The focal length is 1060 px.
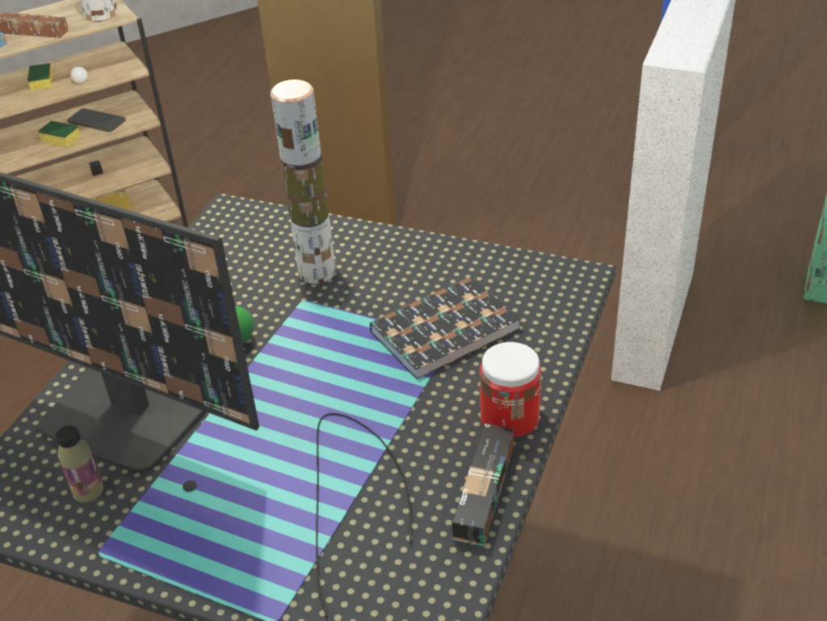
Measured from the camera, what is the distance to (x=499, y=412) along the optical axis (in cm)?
153.1

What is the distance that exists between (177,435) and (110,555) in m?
0.22

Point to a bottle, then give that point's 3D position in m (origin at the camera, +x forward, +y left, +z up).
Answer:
(78,465), at (1.462, 0.460, -0.213)

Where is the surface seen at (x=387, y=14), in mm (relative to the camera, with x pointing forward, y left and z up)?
(4550, 112, 1262)

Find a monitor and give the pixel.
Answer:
(123, 319)

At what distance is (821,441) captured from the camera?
259.4cm

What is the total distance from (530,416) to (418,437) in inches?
6.61

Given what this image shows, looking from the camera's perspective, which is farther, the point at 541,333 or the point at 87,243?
the point at 541,333

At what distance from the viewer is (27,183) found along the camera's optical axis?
54.32 inches

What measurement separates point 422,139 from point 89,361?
7.682 ft

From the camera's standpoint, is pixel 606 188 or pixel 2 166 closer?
pixel 2 166

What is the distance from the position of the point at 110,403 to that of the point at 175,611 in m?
0.40

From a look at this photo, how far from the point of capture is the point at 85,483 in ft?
4.88

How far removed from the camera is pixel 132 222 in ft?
4.33

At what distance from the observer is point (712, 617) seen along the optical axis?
223.5 cm

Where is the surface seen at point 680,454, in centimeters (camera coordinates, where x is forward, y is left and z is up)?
(258.4, -64.8, -34.8)

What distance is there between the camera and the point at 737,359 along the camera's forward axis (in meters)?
2.83

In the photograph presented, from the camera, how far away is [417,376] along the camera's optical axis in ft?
5.46

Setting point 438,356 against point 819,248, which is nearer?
point 438,356
